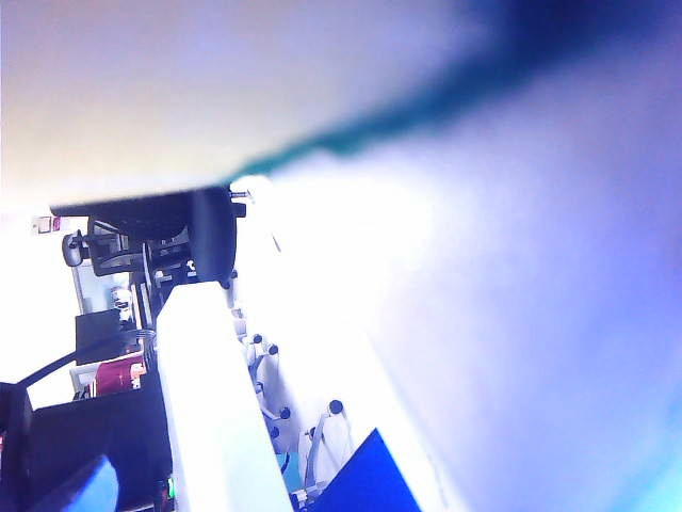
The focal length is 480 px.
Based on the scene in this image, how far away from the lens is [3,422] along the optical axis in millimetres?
179
